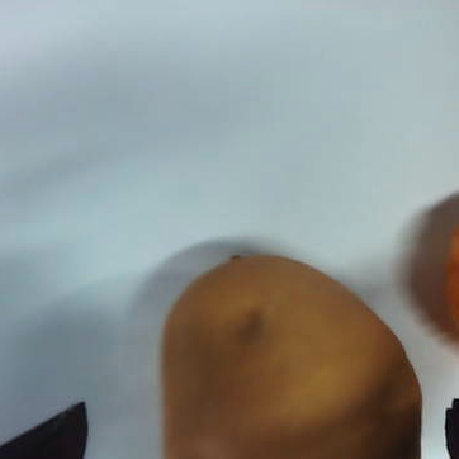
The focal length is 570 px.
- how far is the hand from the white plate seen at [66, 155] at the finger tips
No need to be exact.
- 11 cm
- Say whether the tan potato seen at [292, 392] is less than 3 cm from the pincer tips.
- yes
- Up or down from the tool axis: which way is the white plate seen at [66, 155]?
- up
